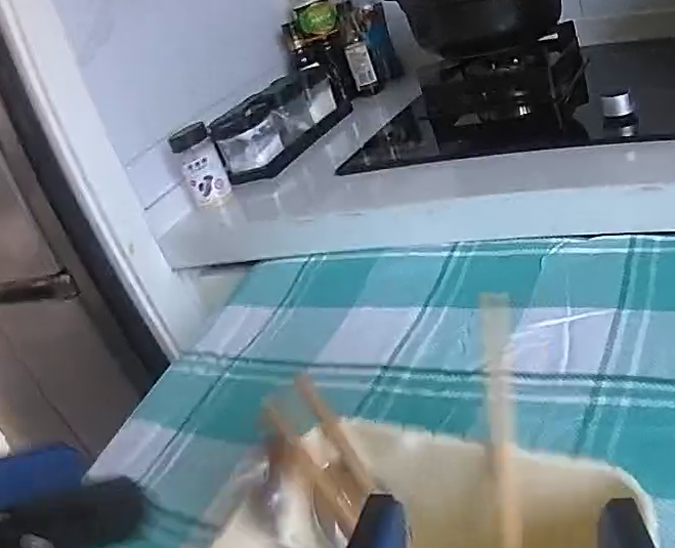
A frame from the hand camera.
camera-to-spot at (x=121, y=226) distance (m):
0.798
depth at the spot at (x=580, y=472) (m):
0.204
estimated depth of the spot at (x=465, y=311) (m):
0.528
